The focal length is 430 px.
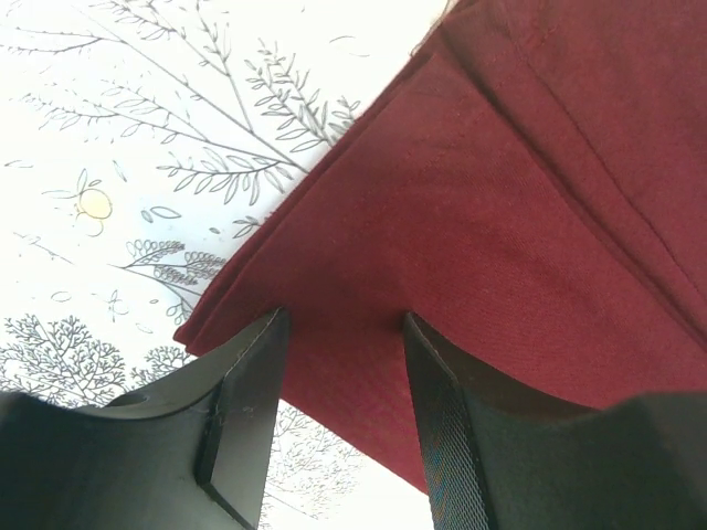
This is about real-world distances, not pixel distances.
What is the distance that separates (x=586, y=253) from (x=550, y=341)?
0.116ft

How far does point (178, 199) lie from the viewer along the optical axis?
0.14m

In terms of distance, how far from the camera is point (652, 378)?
0.17 meters

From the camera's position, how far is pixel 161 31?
0.12 m

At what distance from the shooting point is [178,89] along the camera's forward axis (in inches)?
4.90

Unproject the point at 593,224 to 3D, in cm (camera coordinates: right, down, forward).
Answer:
(8.2, -1.5, 14.1)

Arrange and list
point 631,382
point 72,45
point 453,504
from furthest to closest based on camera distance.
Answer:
point 631,382 > point 72,45 > point 453,504

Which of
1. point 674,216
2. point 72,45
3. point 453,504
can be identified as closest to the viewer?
point 453,504

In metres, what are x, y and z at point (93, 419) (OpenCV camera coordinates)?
(-0.024, 0.014, 0.040)

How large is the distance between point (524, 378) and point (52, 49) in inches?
7.40

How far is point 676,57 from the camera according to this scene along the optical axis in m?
0.12

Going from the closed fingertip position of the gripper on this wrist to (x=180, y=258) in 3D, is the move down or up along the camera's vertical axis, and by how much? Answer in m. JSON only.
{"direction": "up", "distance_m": 0.021}

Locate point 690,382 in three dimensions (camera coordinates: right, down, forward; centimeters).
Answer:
(13.5, 4.4, 16.7)

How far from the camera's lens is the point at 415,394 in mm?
121

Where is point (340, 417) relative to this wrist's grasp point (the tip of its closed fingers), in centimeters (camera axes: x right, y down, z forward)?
(0.0, 4.0, 1.8)

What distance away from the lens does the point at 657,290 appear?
151mm

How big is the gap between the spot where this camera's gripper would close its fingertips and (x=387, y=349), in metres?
0.02

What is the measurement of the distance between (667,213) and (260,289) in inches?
5.38

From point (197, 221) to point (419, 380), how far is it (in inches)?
3.32

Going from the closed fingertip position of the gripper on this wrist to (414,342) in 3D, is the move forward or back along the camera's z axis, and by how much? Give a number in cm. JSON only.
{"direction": "back", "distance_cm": 2.7}

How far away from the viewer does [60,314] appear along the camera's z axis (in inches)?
5.93

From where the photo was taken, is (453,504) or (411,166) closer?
(453,504)

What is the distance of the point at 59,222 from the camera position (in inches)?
5.44

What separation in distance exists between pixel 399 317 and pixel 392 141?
0.06m

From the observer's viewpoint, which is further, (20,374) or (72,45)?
(20,374)

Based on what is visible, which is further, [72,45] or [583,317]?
[583,317]

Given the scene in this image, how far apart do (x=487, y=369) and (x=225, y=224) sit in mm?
91
